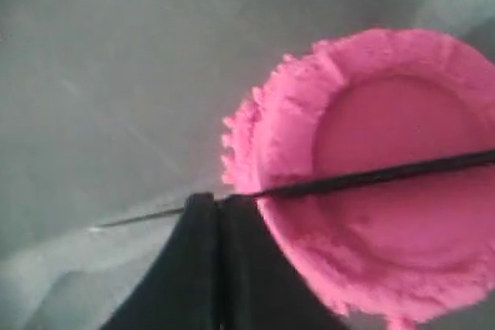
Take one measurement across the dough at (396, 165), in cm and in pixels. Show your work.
Physical span ≈ 6.8 cm
Edge pixels: (307, 53), (494, 288)
Span in pixels = √((494 − 307)² + (288 − 53)²) = 300 px
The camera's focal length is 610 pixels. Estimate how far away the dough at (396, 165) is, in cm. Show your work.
Distance = focal length × physical span / span in pixels = 610 × 6.8 / 300 = 13.8 cm
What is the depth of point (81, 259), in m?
0.167
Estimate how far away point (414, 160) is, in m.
0.146
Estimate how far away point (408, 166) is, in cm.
14.6
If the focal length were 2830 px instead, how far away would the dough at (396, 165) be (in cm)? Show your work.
Distance = focal length × physical span / span in pixels = 2830 × 6.8 / 300 = 64.1 cm
